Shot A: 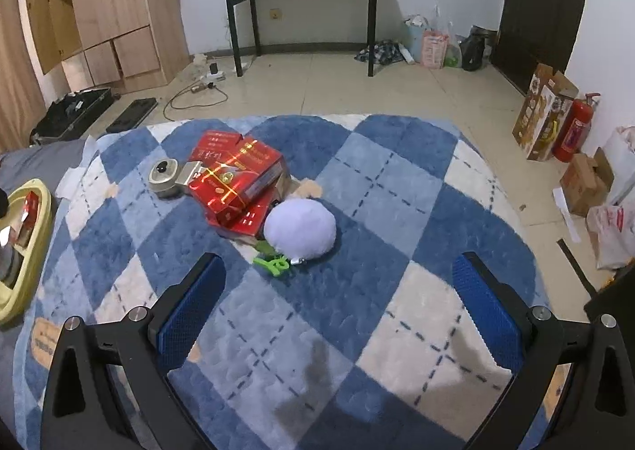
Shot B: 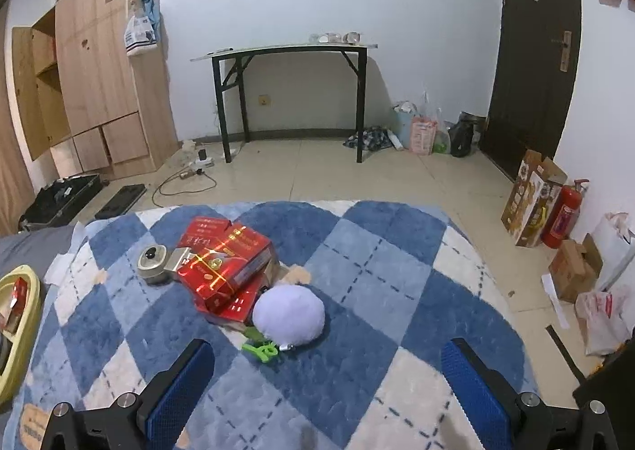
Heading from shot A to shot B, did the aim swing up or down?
Up.

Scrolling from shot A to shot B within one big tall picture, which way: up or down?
Up.

